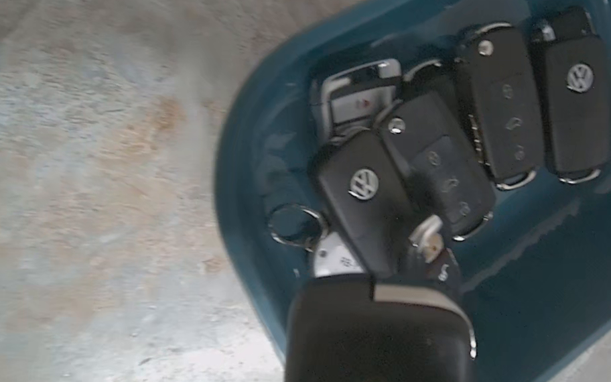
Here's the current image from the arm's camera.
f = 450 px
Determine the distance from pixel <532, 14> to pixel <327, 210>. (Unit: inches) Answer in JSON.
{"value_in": 6}
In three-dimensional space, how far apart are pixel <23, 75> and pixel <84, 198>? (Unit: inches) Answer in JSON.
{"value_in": 2}
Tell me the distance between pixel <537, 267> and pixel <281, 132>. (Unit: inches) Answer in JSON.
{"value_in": 6}
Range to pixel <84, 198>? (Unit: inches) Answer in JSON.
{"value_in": 7}
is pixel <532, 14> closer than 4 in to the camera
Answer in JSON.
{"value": false}
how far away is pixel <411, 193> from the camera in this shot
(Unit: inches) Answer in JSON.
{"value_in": 7}
